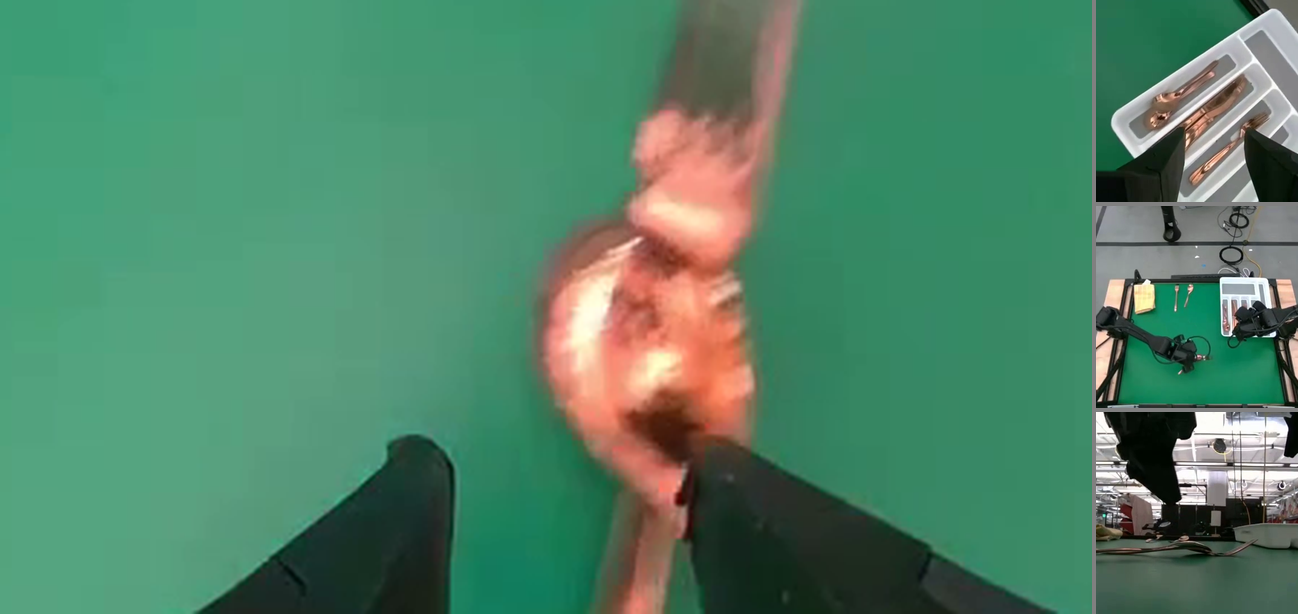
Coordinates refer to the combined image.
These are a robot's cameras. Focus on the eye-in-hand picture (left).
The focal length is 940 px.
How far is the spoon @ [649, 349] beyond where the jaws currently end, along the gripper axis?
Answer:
about 6.3 centimetres
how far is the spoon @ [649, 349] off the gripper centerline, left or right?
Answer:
2.0 centimetres right
